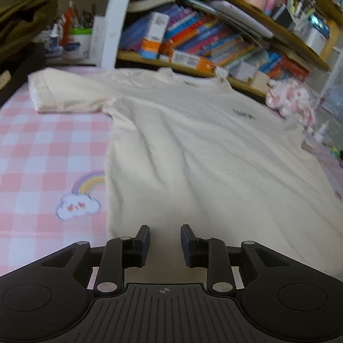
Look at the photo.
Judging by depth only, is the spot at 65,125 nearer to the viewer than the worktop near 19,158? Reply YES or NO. NO
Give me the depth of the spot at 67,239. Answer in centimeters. 14.0
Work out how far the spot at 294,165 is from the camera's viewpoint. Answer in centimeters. 36.2
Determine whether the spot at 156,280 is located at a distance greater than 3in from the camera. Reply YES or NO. YES
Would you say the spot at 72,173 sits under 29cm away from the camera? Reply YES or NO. YES
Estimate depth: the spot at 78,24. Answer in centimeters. 47.2
